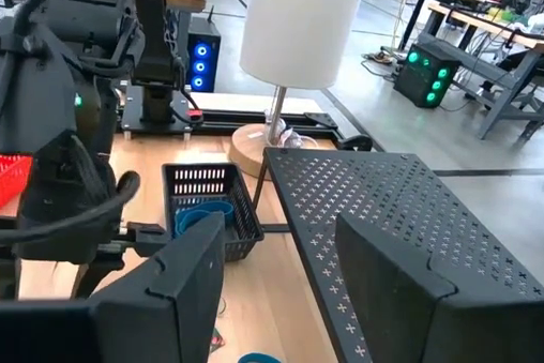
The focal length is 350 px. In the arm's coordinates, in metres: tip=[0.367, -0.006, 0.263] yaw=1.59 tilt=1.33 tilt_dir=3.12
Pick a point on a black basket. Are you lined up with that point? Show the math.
Black basket: pixel (197, 182)
Where the gripper would land, going straight down: below the picture
Gap right in the picture ~ -0.055 m
Gap up in the picture ~ 0.339 m
Picture right, in the arm's axes = (cos(yaw), sin(yaw)) = (cos(1.59), sin(1.59)) = (-0.019, 1.000)
Picture up, in the arm's axes = (-sin(yaw), cos(yaw)) = (-1.000, -0.019)
Move = gap right * picture right + gap up * picture up = -0.055 * (-0.019, 1.000) + 0.339 * (-1.000, -0.019) = (-0.338, -0.061) m
Goal = tip + move = (0.367, -0.006) + (-0.338, -0.061) = (0.029, -0.067) m
Length of the move = sqrt((-0.338)**2 + (-0.061)**2) = 0.343 m
Lined up (within 0.02 m)? 0.343 >= 0.02, so no
